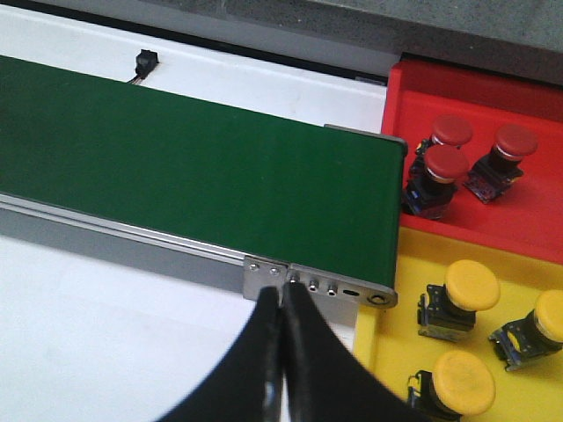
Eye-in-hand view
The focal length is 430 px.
Suppose you skip the red button at x=452, y=129 except when it is farther from the camera than the yellow cap at x=462, y=380. Do you skip the red button at x=452, y=129? Answer in JSON.
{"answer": "no"}
If a printed copy of the photo were rotated by 180 degrees once, where would the red button at x=452, y=129 be, left or right? Answer in JSON.
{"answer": "left"}
After turning this image 90 degrees to the right, is the red tray at x=521, y=223 in the top or bottom half? Answer in JSON.
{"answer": "bottom"}
Someone sees this photo reflected in a mirror. Which half, left or right, should they look at to find the yellow cap at x=462, y=380? Answer in JSON.
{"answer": "left"}
